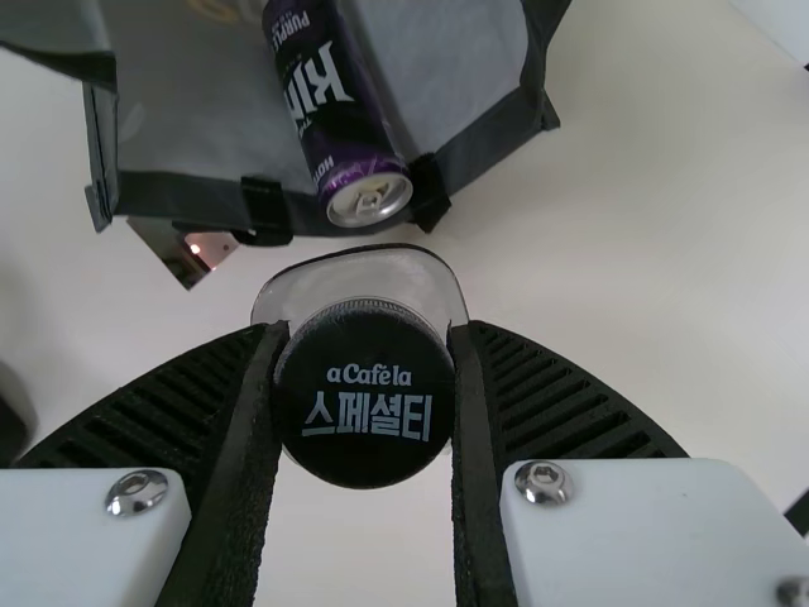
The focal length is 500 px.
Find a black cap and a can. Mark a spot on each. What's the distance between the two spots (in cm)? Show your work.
Black cap: at (363, 395), depth ≈ 9.7 cm
Can: at (358, 170), depth ≈ 27.1 cm
Gap in the image plane ≈ 9.2 cm
Depth gap = 27.1 − 9.7 = 17.4 cm
Distance = √(gap in the image plane² + depth gap²) = √(9.2² + 17.4²) = 19.7 cm
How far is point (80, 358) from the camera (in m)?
0.34
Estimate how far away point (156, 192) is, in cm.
24.5
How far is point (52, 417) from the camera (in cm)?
33.5
